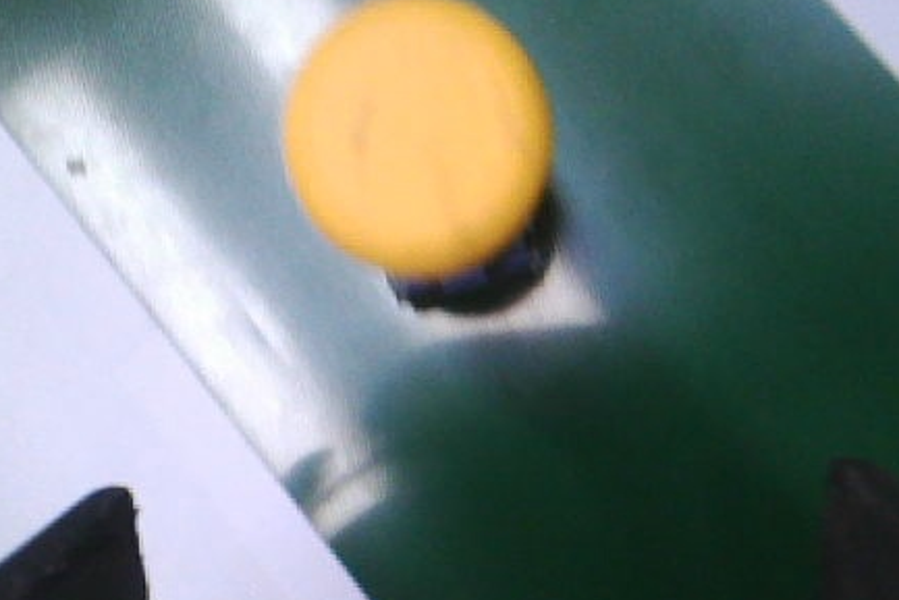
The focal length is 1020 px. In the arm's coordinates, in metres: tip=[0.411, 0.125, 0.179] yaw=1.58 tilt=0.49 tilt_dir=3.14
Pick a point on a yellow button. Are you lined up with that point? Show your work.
Yellow button: pixel (420, 111)
Going straight down, the gripper lands at: (492, 490)
Error right in the picture ≈ -0.008 m
Error up in the picture ≈ 0.056 m
Picture right, in the arm's axes = (cos(yaw), sin(yaw)) = (cos(1.58), sin(1.58)) = (-0.009, 1.000)
Picture up, in the arm's axes = (-sin(yaw), cos(yaw)) = (-1.000, -0.009)
Move = error right * picture right + error up * picture up = -0.008 * (-0.009, 1.000) + 0.056 * (-1.000, -0.009) = (-0.056, -0.009) m
Target = tip + move = (0.411, 0.125) + (-0.056, -0.009) = (0.355, 0.116) m
Distance to move = sqrt((-0.056)^2 + (-0.009)^2) = 0.057 m
Lined up (within 0.02 m)? 0.057 >= 0.02, so no
